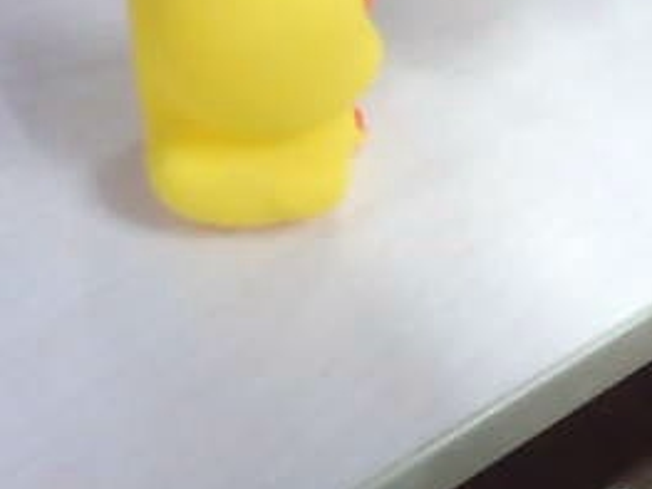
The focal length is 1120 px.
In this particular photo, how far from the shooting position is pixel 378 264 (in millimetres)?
187

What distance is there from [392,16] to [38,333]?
9.2 centimetres

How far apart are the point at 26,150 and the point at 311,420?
0.072m

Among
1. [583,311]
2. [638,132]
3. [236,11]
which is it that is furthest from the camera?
[638,132]

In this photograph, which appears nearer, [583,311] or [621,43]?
[583,311]

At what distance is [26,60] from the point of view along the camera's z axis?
212 mm

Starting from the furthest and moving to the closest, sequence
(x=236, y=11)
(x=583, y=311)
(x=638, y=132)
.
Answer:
1. (x=638, y=132)
2. (x=583, y=311)
3. (x=236, y=11)

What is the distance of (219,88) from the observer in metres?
0.164

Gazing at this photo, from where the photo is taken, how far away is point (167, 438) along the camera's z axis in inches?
6.70

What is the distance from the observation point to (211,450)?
169mm

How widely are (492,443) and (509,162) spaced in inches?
1.99

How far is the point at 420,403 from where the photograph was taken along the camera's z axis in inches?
6.82

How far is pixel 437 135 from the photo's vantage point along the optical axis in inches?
8.00

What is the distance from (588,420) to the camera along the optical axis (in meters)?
0.193

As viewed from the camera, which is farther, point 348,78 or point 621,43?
point 621,43

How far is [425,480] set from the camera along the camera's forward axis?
0.568 feet

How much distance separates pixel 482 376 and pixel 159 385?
0.163 ft

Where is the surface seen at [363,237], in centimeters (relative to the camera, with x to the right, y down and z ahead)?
(0.6, -0.1, 19.0)

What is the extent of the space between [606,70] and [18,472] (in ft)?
0.416

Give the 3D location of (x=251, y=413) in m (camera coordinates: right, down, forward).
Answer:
(-0.011, 0.025, 0.172)

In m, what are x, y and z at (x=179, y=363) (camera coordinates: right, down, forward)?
(-0.023, 0.018, 0.177)

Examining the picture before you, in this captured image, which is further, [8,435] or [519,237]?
[519,237]

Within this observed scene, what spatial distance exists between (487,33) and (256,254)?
6.8cm
